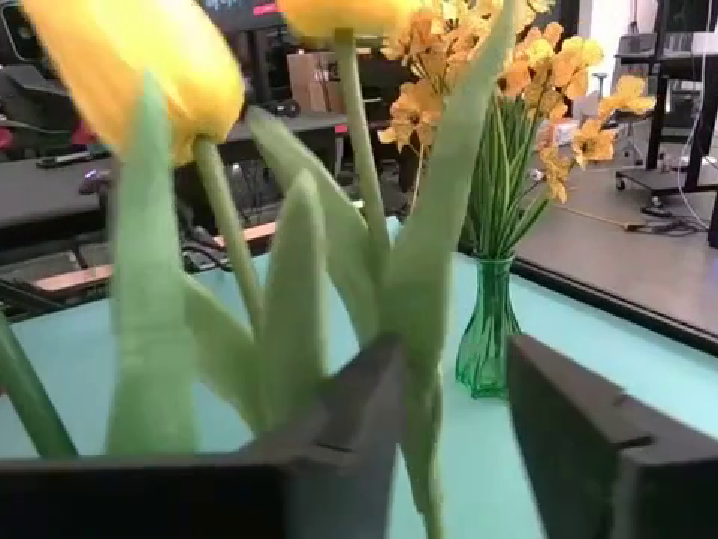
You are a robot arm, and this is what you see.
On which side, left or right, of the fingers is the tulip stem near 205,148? left
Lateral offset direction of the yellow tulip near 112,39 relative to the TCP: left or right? left
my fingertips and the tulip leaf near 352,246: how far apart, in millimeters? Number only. 38
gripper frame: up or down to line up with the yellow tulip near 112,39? up
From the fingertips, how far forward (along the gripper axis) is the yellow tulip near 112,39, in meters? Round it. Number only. 0.01
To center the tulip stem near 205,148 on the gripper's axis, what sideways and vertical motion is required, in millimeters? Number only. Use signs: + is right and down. (-57, -43)
